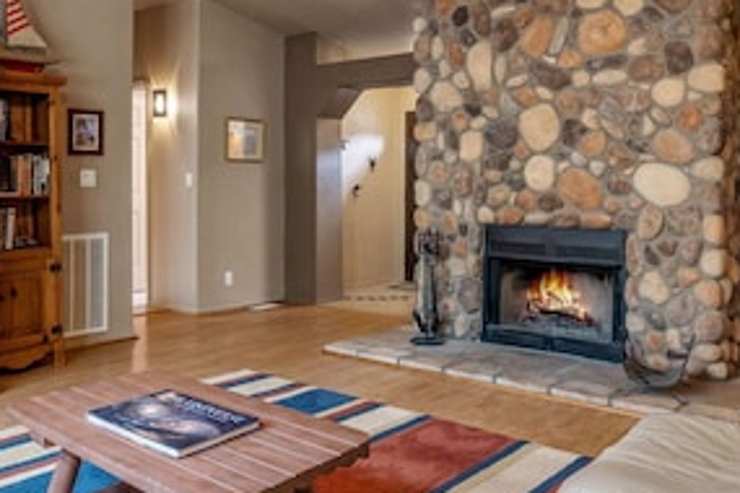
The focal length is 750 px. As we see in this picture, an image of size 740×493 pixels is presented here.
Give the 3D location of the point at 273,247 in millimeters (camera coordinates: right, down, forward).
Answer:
(-902, -4, 6859)

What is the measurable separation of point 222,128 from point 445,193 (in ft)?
7.08

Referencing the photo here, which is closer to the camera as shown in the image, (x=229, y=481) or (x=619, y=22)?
(x=229, y=481)

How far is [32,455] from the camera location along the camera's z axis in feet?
10.0

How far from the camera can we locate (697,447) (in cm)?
215

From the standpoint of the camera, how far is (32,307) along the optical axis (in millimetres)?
4422

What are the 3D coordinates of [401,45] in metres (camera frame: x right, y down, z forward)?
(0.28, -1.91, 6.97)

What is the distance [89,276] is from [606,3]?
375 cm

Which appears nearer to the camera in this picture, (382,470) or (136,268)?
(382,470)

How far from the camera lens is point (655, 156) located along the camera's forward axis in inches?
173

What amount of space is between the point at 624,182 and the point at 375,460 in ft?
7.86

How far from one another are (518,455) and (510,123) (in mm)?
2388

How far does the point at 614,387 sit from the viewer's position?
13.4ft

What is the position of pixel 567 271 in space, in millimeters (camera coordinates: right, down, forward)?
(1231, 139, 4859)

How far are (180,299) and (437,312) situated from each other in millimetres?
2349

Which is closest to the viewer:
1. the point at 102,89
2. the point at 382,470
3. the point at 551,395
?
the point at 382,470

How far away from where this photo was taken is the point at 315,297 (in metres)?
6.79

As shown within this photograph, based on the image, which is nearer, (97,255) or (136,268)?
(97,255)

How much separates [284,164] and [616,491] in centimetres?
535

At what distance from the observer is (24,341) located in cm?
436

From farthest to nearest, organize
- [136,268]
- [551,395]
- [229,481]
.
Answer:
[136,268], [551,395], [229,481]

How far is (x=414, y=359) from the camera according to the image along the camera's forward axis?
4671mm

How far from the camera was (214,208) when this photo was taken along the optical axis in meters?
6.26
